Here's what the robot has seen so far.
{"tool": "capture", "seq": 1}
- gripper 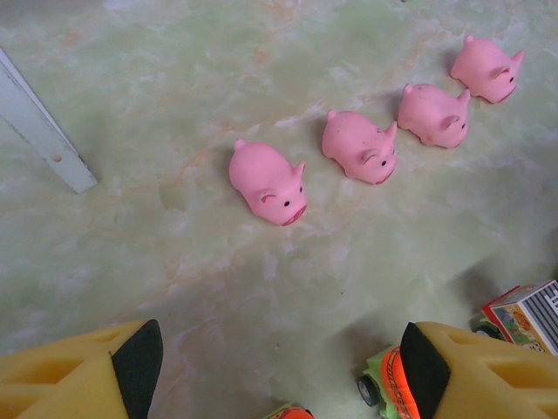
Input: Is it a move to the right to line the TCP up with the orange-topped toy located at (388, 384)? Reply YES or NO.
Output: YES
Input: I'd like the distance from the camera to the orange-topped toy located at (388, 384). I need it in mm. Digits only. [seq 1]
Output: 140
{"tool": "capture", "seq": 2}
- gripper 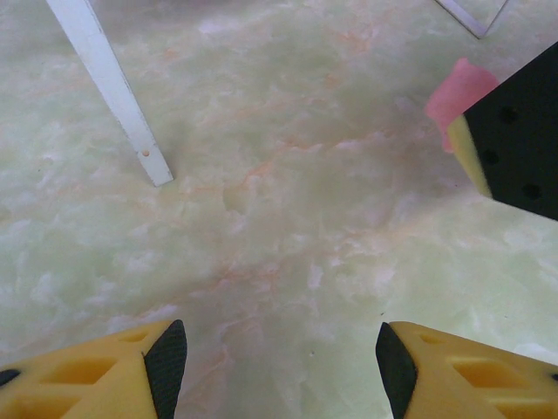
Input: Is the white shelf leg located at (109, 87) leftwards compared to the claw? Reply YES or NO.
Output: YES
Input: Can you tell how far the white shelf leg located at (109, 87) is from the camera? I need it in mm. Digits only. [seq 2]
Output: 136
